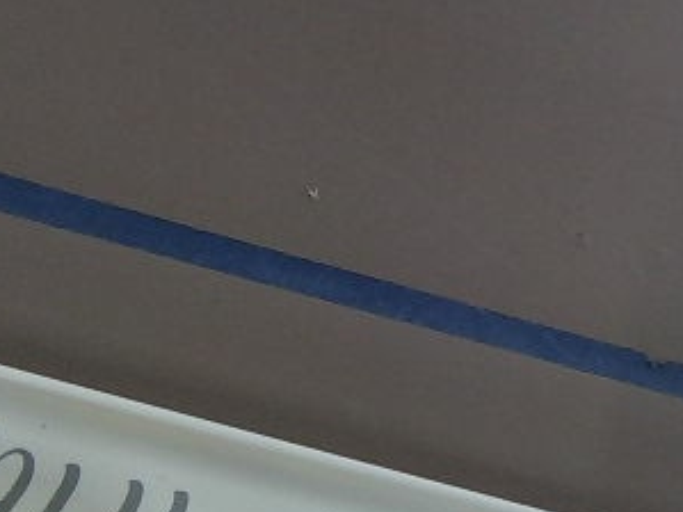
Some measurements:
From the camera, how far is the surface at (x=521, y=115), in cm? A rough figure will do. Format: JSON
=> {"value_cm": 31}
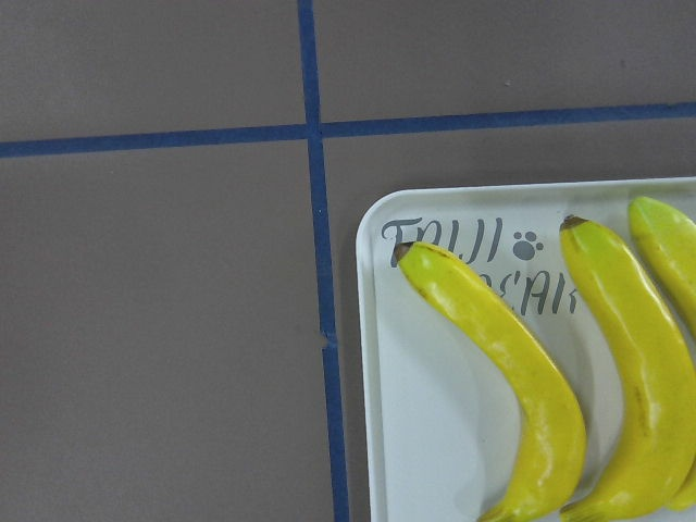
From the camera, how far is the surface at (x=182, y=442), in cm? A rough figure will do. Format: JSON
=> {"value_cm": 33}
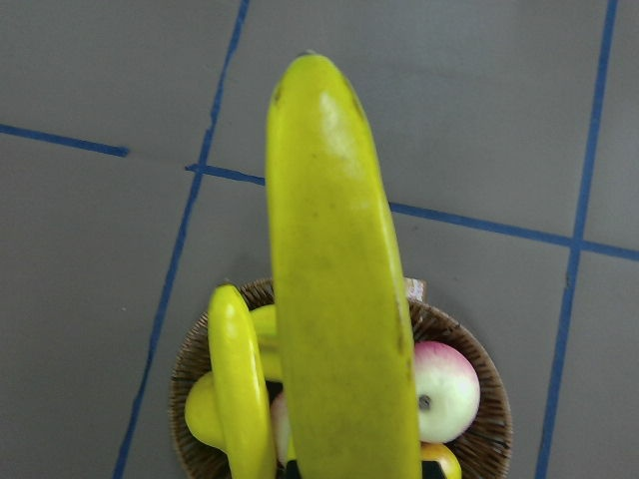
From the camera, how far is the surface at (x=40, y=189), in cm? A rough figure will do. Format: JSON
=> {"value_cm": 53}
